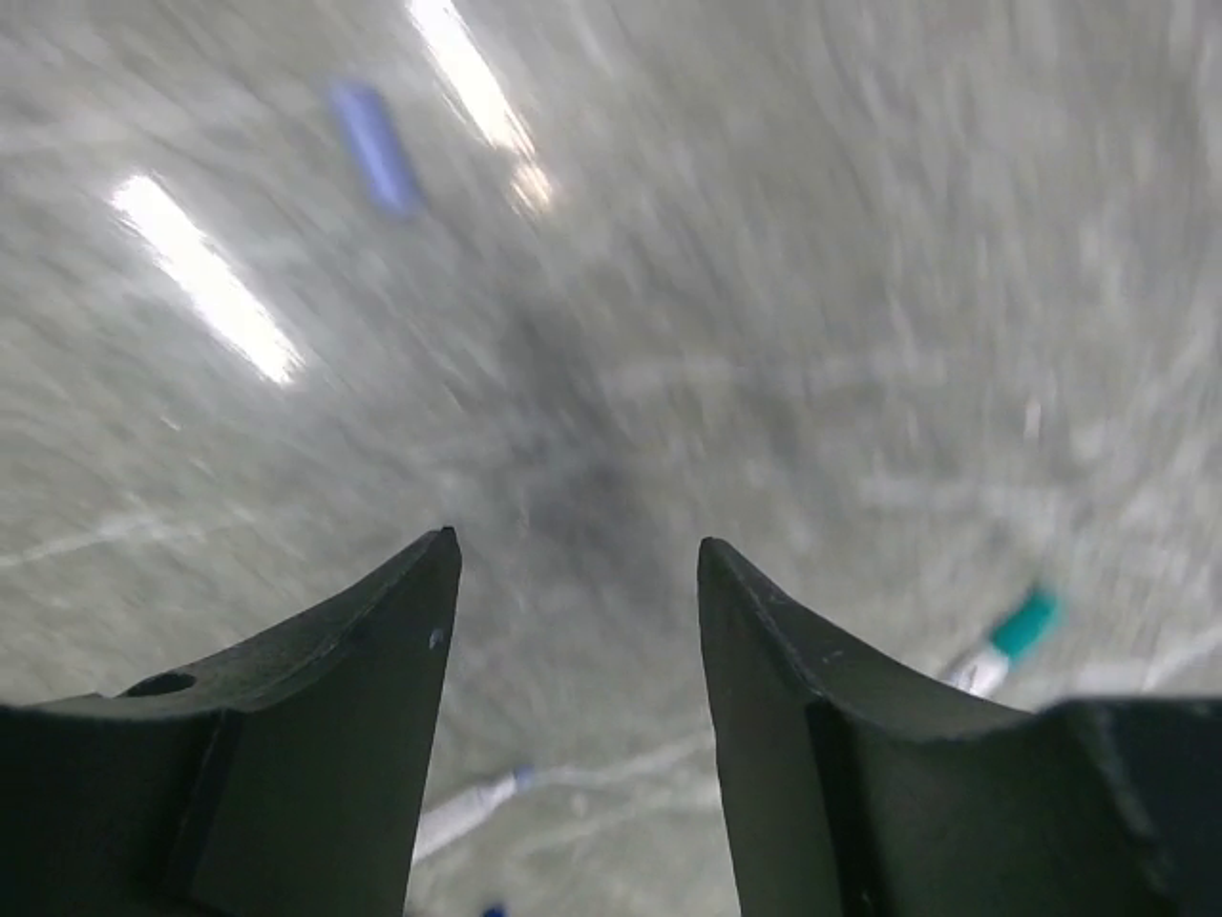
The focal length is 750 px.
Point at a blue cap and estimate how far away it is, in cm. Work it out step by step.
Location: (373, 144)
Endpoints: (355, 158), (397, 140)
Size in pixels = √((397 − 355)² + (158 − 140)²) = 46 px
Real size ≈ 1.2 cm
Depth = focal length × real size / size in pixels = 750 × 1.2 / 46 = 19.6 cm
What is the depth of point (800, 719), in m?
0.068
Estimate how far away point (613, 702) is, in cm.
26.7
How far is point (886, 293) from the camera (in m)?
0.234
